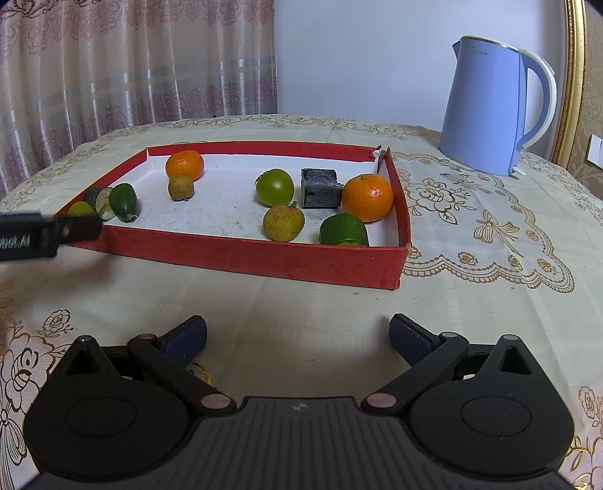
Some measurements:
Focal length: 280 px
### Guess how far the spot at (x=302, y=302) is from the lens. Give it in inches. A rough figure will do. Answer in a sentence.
Measured from the camera, the spot at (x=302, y=302) is 7in away.

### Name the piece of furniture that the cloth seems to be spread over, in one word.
Table

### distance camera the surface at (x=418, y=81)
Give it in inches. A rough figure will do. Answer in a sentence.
The z-distance from the camera to the surface at (x=418, y=81) is 34in.

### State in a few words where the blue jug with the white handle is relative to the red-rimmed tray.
behind it, to the right

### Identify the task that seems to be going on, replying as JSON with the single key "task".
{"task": "picking or sorting fruit with a robot gripper"}

